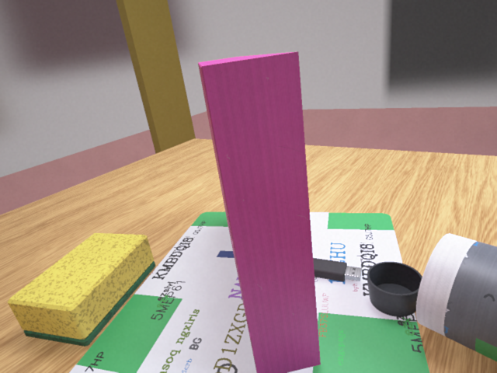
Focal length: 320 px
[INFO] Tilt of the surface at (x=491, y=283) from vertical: 53 degrees
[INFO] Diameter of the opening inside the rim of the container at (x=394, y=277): 3.4 cm
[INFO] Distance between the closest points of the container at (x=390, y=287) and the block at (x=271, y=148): 5.1 cm
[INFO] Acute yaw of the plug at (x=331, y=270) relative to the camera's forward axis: 62 degrees
